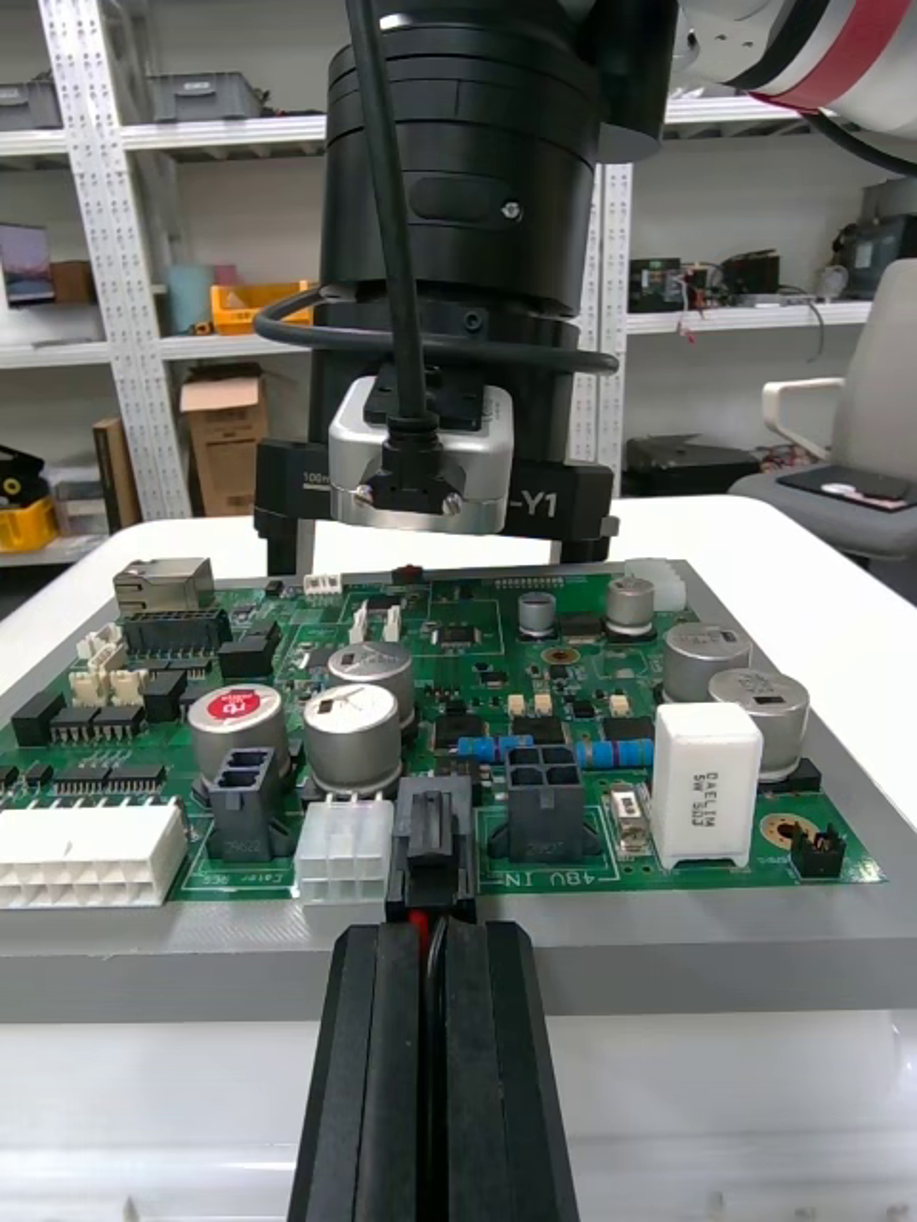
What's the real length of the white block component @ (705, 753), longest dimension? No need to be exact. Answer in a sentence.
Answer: At its longest, the white block component @ (705, 753) measures roughly 25 mm.
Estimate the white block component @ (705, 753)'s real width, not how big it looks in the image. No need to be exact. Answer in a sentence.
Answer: The estimated width of the white block component @ (705, 753) is 16 mm.
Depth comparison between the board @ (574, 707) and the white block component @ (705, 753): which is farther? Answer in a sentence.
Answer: Depth comparison of the board @ (574, 707) and the white block component @ (705, 753): the farther is the board.
